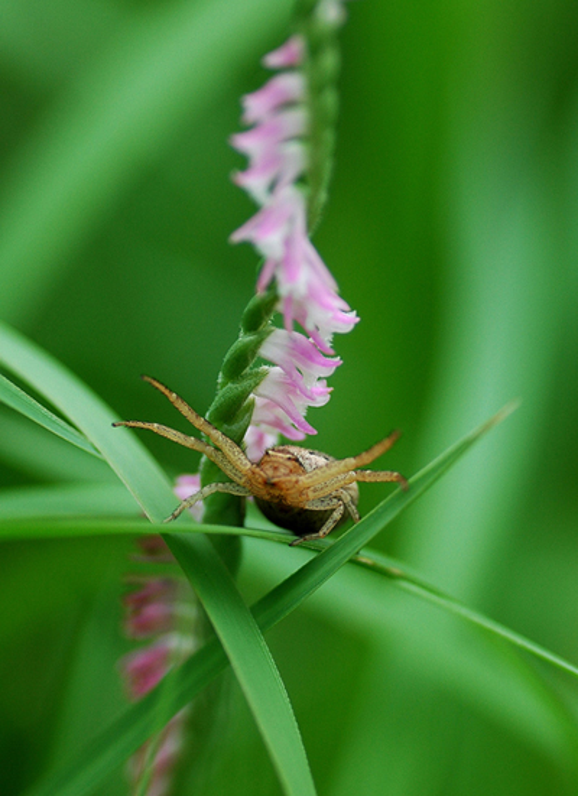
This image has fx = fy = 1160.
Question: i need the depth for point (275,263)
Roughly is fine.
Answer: Roughly 6 centimeters.

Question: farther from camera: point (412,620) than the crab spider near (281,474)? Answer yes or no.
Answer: Yes.

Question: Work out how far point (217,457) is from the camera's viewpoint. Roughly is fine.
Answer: Roughly 6 centimeters.

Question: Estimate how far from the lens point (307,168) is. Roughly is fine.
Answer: Roughly 5 centimeters.

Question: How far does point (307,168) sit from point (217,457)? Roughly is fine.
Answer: Roughly 2 centimeters.

